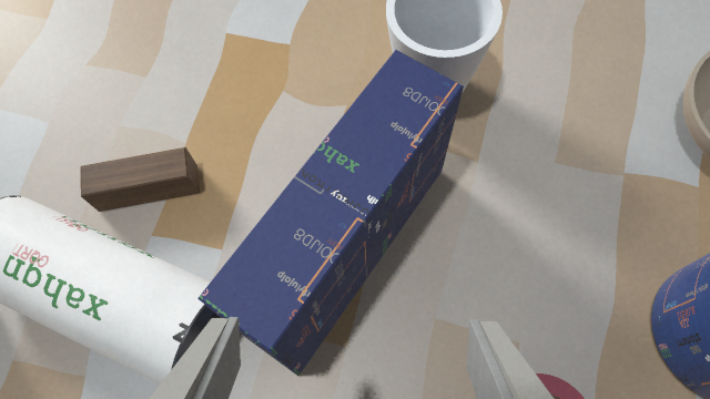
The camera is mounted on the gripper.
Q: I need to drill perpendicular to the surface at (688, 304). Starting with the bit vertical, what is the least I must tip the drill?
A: approx. 90 deg
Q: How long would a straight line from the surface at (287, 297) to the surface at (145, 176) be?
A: approx. 14.1 cm
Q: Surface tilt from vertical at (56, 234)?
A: approx. 58 deg
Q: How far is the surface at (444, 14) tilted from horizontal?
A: approx. 81 deg
